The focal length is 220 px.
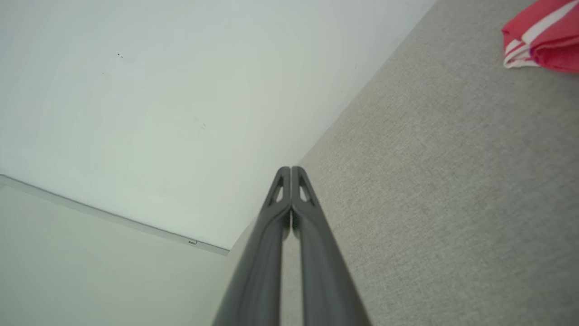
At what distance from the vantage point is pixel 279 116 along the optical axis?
2.102ft

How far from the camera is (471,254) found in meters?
0.142

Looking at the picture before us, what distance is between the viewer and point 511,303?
4.59 inches

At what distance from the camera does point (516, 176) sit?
0.137 meters

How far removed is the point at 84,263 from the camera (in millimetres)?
776

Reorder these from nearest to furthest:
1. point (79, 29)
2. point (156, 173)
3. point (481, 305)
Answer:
point (481, 305), point (79, 29), point (156, 173)

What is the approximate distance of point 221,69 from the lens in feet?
1.870

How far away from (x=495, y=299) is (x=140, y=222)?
1.197m

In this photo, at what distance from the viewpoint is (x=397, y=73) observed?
311 mm

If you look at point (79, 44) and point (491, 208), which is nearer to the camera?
point (491, 208)

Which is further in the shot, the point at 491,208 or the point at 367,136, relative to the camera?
the point at 367,136

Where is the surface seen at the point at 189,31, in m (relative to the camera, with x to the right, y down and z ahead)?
(-0.236, -0.309, 0.520)

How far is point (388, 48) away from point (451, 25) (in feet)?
0.943

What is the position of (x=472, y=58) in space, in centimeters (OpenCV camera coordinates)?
(17.7, -9.8, 20.4)

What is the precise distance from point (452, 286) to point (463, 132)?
121 mm

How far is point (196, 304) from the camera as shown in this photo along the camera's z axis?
3.053 feet

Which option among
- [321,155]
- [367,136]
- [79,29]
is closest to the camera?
[367,136]

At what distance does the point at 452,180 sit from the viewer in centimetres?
17.3

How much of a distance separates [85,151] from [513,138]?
106.1 cm

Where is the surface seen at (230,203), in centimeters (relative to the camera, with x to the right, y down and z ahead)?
(-23.2, 17.2, 87.6)

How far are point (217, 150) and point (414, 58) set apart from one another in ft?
1.968

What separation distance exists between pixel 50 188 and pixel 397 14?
128.8 centimetres

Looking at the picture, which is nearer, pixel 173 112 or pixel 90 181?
pixel 173 112
